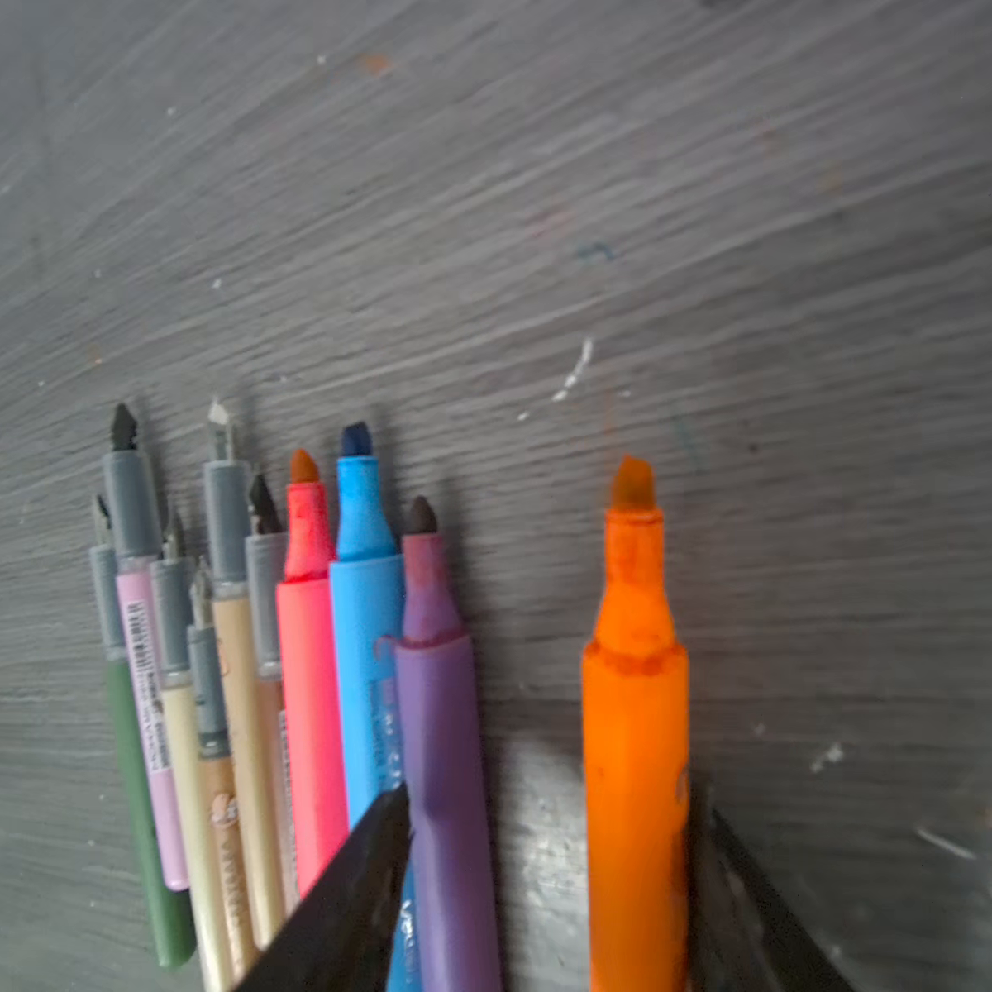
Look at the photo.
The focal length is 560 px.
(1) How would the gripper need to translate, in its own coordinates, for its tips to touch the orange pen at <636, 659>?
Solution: Right: 1.3 cm; up: 3.5 cm; back: 0.2 cm
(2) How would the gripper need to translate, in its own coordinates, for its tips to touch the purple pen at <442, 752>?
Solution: Left: 1.9 cm; up: 0.1 cm; forward: 1.2 cm
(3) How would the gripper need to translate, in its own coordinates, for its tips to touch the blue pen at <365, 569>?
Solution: Left: 3.5 cm; up: 2.7 cm; forward: 3.1 cm
